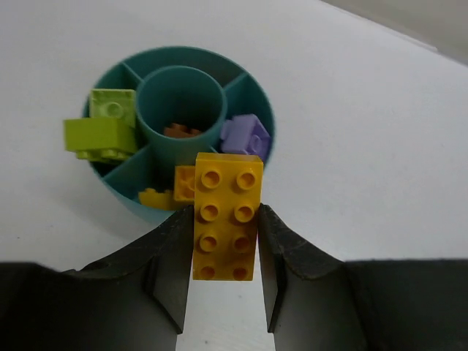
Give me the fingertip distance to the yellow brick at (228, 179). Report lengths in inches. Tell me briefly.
It's 0.8 in.
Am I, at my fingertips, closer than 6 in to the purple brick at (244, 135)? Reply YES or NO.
YES.
